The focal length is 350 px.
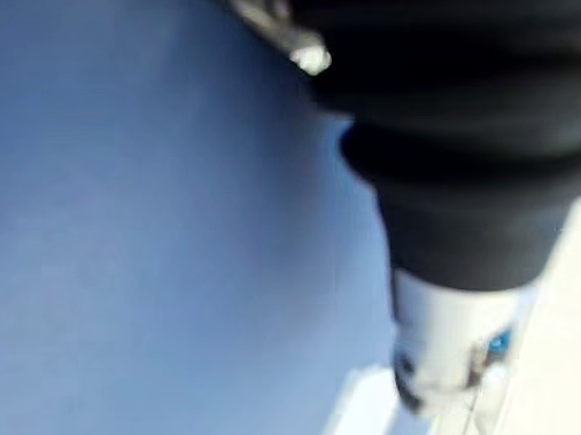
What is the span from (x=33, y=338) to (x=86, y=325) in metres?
0.02

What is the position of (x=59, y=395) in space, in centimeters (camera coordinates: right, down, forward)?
(-8.8, 6.7, 12.6)

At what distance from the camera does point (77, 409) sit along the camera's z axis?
13.1 cm

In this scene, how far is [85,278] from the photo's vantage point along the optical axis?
126mm

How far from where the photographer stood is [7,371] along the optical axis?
0.372 feet

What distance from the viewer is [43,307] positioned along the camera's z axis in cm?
11.8

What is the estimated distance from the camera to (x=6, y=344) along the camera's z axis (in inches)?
4.41

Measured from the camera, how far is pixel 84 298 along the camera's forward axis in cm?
12.7

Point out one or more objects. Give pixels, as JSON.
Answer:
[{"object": "blue cover", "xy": [102, 225]}]

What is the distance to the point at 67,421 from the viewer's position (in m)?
0.13

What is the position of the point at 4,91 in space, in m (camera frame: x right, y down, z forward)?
(-0.088, -0.039, 0.102)

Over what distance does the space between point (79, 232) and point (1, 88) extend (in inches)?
1.99

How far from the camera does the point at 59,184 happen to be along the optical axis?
0.380ft
